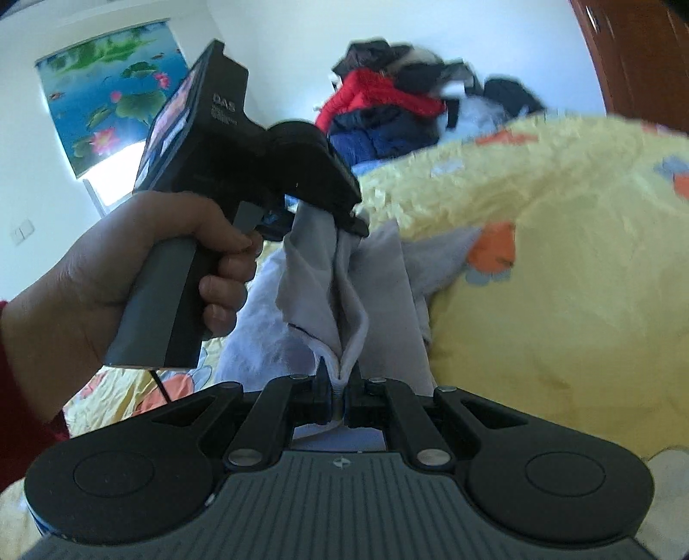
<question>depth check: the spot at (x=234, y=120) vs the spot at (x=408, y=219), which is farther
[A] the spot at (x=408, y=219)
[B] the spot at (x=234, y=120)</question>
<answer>[A] the spot at (x=408, y=219)</answer>
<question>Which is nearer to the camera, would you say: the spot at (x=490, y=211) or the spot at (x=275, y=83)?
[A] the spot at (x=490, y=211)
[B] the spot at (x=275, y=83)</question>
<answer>[A] the spot at (x=490, y=211)</answer>
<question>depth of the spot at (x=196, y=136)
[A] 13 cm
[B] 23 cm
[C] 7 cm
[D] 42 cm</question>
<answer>[A] 13 cm</answer>
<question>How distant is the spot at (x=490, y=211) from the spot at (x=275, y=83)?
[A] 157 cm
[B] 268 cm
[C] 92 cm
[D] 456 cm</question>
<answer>[B] 268 cm</answer>
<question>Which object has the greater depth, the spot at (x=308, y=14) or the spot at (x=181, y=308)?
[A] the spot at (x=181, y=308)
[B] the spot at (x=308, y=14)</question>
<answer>[B] the spot at (x=308, y=14)</answer>
